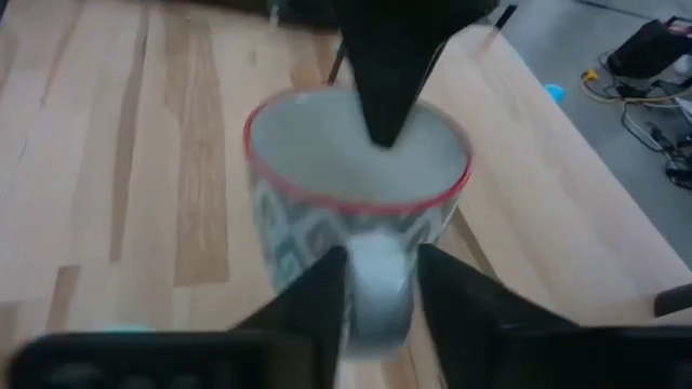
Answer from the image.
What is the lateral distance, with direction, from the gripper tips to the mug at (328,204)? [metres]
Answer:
left by 0.016m
